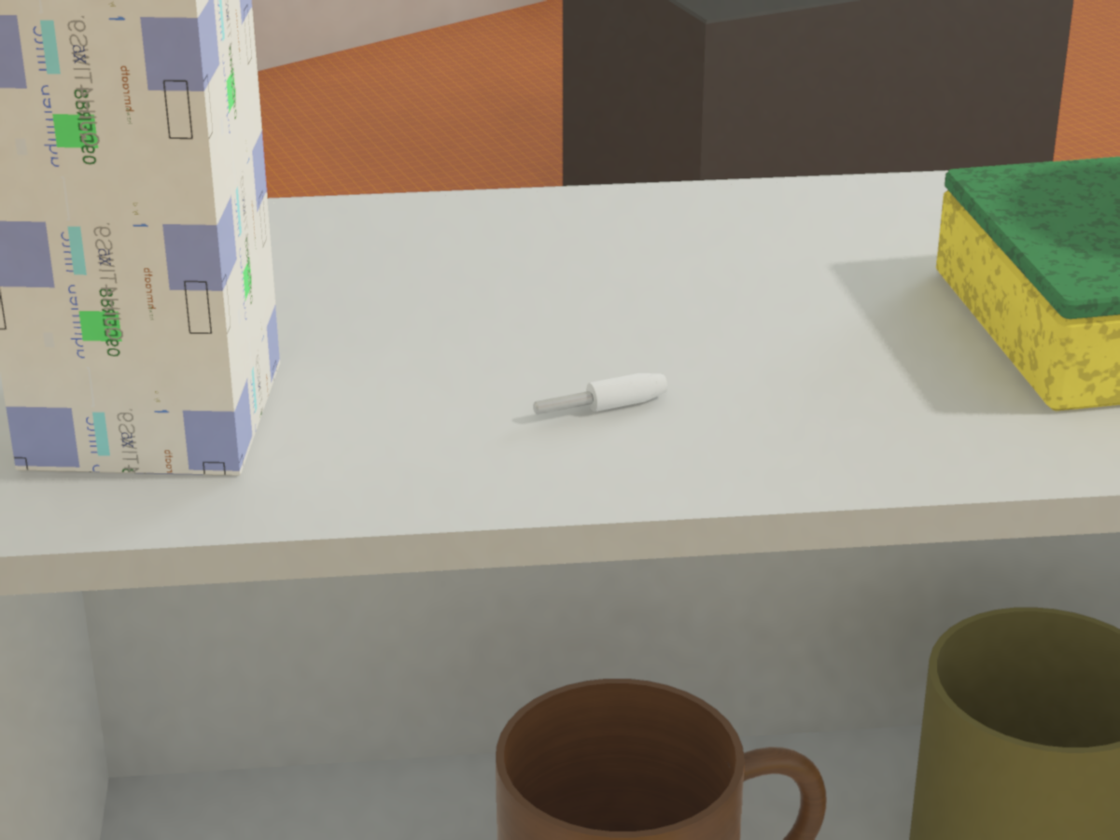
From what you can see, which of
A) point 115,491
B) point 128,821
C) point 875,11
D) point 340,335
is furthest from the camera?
point 875,11

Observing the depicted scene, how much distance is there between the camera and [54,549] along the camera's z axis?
531mm

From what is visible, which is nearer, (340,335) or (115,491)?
(115,491)

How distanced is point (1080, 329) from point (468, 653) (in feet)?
1.11

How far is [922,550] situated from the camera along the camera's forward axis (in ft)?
2.73

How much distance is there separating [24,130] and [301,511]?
4.85 inches

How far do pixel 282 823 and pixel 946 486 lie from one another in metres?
0.37

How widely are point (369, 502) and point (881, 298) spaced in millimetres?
201

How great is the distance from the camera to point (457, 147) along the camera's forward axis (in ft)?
12.63

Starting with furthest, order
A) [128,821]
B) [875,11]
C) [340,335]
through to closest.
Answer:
[875,11] > [128,821] > [340,335]

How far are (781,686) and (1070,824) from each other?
158 millimetres

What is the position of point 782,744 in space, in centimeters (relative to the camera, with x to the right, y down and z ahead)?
(9.5, 13.9, 86.6)

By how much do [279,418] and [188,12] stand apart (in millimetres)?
138

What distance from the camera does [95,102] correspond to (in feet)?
1.67

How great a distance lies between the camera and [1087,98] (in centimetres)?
407.5

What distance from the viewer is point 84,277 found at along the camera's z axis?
1.751ft

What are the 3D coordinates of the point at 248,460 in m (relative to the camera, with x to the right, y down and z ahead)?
(-0.088, 0.011, 0.570)

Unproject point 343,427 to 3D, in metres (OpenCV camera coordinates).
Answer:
(-0.063, 0.002, 0.586)

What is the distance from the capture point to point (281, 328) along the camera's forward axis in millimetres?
641

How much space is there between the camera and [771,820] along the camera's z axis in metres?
0.82

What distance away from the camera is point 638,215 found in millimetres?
717

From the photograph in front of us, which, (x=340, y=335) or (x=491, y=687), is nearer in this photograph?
(x=340, y=335)
